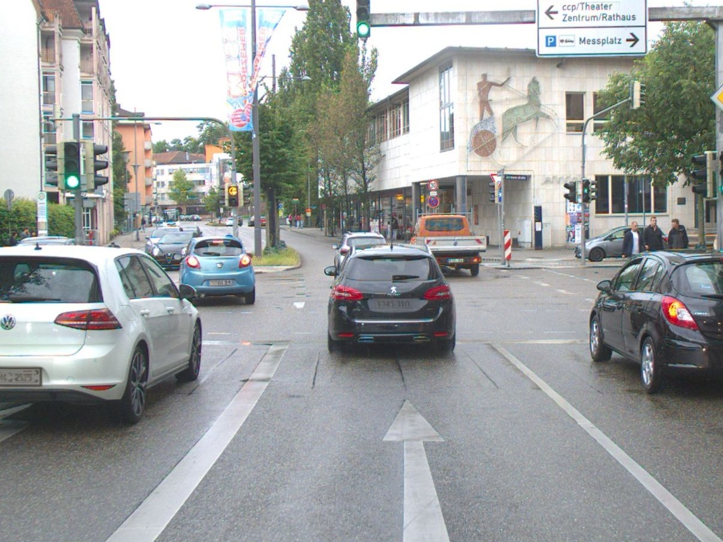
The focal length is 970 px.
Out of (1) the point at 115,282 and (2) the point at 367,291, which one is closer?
(1) the point at 115,282

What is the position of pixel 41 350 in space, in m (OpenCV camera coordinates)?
(-2.48, 0.59, 7.83)

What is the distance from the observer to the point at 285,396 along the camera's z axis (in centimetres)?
996

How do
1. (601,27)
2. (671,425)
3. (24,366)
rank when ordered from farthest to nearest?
(601,27), (671,425), (24,366)

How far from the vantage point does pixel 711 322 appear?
9328 millimetres

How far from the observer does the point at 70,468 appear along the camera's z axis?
7751mm

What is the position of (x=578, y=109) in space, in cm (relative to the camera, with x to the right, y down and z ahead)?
(1264, -898, 5564)

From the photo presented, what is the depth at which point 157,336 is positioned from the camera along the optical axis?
354 inches

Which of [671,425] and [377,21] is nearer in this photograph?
[671,425]

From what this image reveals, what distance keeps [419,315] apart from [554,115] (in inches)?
1580

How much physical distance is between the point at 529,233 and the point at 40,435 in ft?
145

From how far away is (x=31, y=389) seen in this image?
25.5ft

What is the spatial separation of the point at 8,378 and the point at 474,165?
43.5m

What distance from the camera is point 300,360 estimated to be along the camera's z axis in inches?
499

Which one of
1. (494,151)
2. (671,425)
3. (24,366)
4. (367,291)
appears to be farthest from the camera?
(494,151)

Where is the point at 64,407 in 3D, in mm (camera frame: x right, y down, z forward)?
(-2330, 1023, 7906)

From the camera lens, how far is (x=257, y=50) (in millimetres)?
40696

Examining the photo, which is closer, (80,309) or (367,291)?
(80,309)

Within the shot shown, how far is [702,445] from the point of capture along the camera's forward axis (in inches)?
294

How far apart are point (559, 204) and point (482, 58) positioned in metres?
8.42

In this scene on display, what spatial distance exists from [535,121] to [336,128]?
27479 mm

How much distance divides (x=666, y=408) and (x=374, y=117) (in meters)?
69.1

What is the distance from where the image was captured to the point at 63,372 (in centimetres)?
776
